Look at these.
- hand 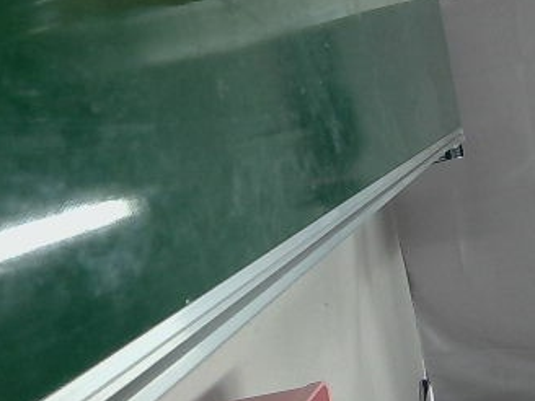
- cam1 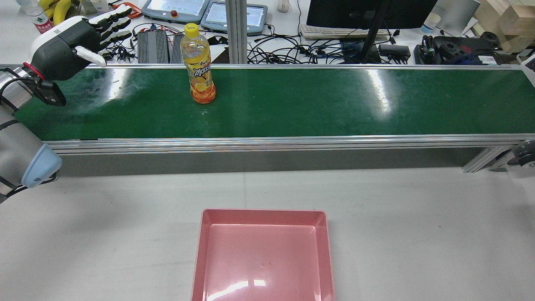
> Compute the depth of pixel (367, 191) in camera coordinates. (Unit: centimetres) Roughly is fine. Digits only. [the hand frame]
49
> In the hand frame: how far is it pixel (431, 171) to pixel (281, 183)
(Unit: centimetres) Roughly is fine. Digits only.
124
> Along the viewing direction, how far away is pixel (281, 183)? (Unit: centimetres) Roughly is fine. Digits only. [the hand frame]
33
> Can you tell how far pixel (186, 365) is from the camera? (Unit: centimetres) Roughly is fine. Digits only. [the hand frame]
22
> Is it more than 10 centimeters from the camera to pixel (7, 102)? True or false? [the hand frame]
true
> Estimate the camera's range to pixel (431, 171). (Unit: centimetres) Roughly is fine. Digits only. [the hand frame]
152
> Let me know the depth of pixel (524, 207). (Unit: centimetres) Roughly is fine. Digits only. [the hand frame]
147
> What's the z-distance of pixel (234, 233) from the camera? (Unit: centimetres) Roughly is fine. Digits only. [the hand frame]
27
